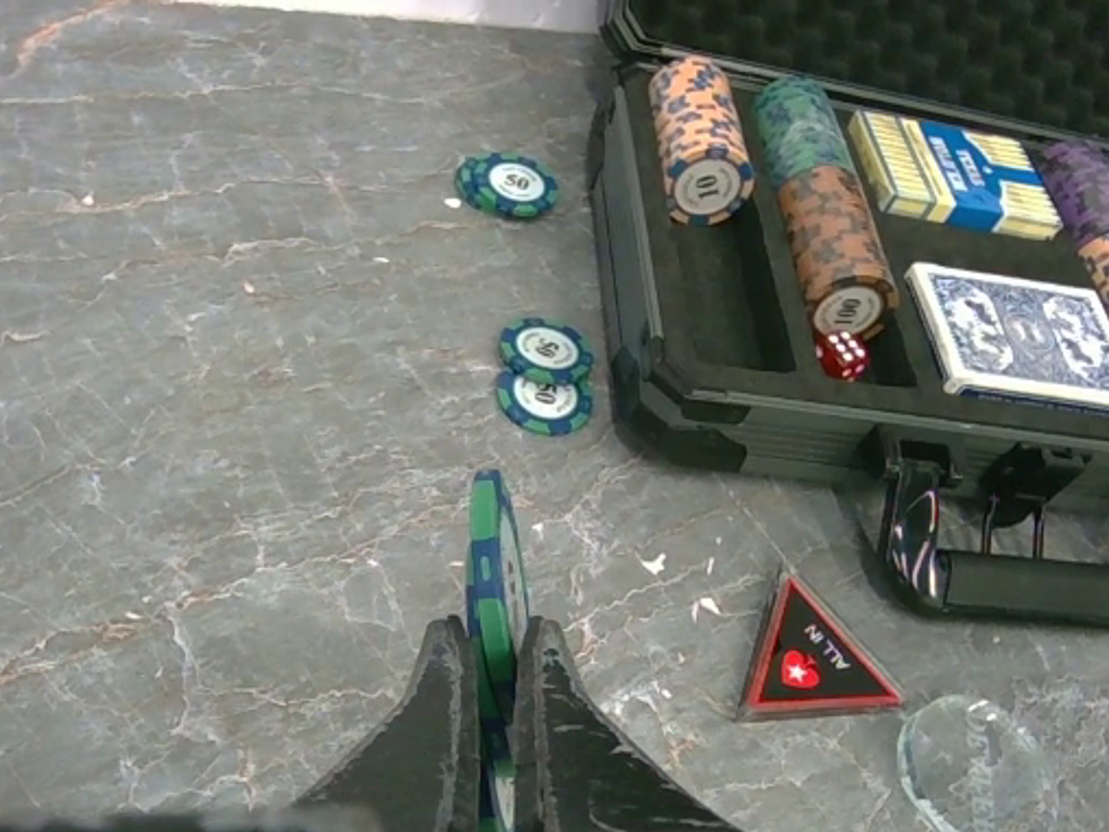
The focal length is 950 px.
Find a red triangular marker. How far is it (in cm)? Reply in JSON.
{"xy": [813, 675], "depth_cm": 33.8}
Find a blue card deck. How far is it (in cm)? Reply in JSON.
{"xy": [1024, 343], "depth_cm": 38.4}
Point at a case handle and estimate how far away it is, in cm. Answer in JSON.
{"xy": [968, 584], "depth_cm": 36.0}
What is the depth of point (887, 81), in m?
0.482
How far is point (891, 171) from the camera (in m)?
0.427
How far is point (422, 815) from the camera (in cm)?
7.7
